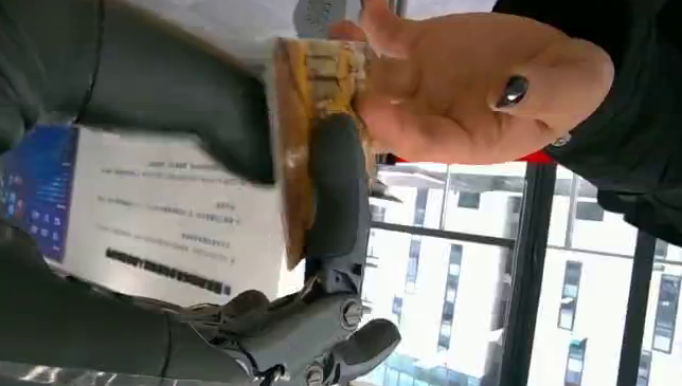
<question>Please identify which of the spot at (141, 238) and the spot at (535, 210) is nearest the camera. Reply in plain English.</question>
<answer>Checking the spot at (141, 238) against the spot at (535, 210), the one with less depth is the spot at (535, 210).</answer>
<question>Now find how far the spot at (137, 189) is from the spot at (531, 226). Answer in m. Reply in plain English.</question>
<answer>The distance from the spot at (531, 226) to the spot at (137, 189) is 3.50 metres.</answer>
<question>Judging from the image, how far is the spot at (207, 26) from the spot at (141, 238)? Answer in m. Reply in plain English.</question>
<answer>The straight-line distance between the spot at (207, 26) and the spot at (141, 238) is 2.22 metres.</answer>
<question>Measure how far the spot at (510, 343) and the spot at (535, 210) are from each other. Answer in m. Reply in plain English.</question>
<answer>Going straight from the spot at (510, 343) to the spot at (535, 210) covers 0.94 metres.</answer>
<question>I'm checking: the spot at (137, 189) further than 2 metres from the camera? Answer yes or no.</question>
<answer>Yes.</answer>
<question>Relative to the camera, is the spot at (208, 207) nearer than the spot at (510, 343)? Answer yes or no.</question>
<answer>No.</answer>
<question>Give me the range from the camera to the spot at (531, 226). Answer in m. Reply in plain English.</question>
<answer>The depth of the spot at (531, 226) is 3.26 metres.</answer>
